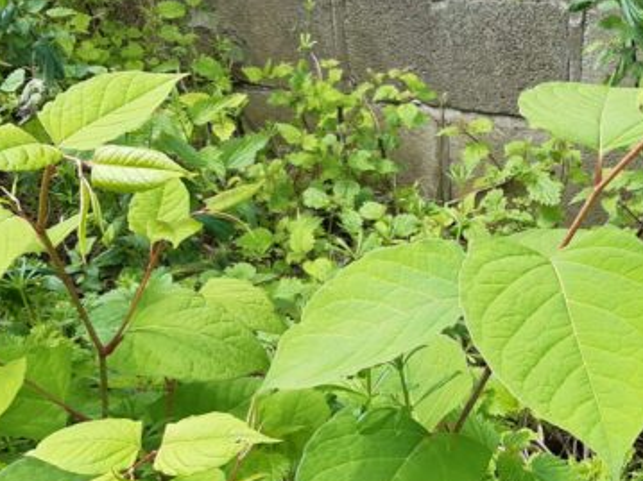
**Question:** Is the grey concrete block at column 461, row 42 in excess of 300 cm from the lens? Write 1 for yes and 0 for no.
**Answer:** 0

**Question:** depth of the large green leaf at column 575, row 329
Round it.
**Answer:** approximately 59 cm

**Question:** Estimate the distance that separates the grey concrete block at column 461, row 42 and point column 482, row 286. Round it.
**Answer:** approximately 154 cm

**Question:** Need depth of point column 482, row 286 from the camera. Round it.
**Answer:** approximately 60 cm

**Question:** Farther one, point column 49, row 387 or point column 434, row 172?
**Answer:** point column 434, row 172

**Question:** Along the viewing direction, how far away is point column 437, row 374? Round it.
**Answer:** approximately 85 cm

